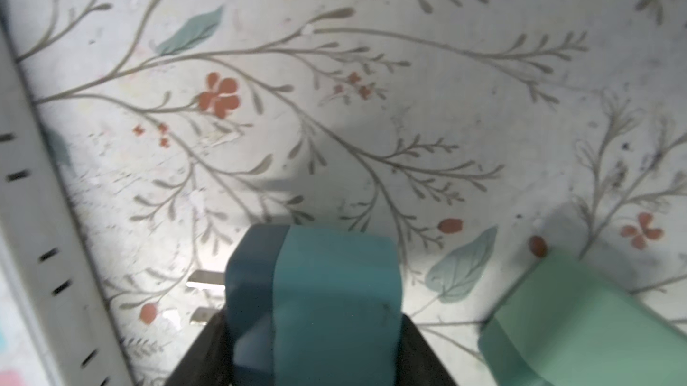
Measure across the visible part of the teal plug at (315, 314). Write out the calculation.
Physical size ~ 4.5 cm
Opposite edges: (225, 306), (401, 323)
Apparent size = sqrt((401 - 225)**2 + (323 - 306)**2) = 177 px
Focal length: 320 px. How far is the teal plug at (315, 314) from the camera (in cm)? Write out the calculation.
Depth = focal length * physical size / apparent size = 320 * 4.5 / 177 = 8.1 cm
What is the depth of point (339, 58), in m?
0.109
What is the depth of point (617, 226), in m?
0.109
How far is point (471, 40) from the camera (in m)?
0.103
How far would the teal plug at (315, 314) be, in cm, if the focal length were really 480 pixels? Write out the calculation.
Depth = focal length * physical size / apparent size = 480 * 4.5 / 177 = 12.2 cm
